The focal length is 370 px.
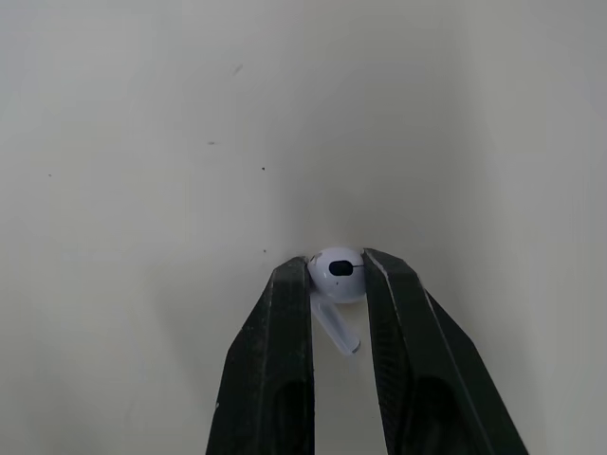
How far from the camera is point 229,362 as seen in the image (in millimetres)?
66

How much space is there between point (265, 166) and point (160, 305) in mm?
49

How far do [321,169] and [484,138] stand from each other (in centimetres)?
4.7

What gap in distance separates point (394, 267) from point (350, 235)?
0.02 m

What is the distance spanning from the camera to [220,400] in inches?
2.39

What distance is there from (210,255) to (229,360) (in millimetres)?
41

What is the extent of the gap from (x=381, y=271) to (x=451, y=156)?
4.4cm

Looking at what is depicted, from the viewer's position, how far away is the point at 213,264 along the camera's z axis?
10.3cm

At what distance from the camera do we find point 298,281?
0.08 metres

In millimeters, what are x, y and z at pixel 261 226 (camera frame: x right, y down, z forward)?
(-12, -1, 101)

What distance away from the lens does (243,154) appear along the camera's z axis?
0.319ft

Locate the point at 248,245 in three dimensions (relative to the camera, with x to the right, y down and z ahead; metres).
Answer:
(-0.016, 0.005, 0.102)

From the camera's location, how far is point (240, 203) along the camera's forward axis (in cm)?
10.0

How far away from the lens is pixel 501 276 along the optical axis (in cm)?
11.0

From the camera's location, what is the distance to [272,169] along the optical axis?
9.9 centimetres

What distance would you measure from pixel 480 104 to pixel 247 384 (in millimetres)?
92

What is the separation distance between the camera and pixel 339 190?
101mm

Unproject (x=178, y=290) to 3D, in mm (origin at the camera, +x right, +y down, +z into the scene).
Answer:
(-35, 17, 103)
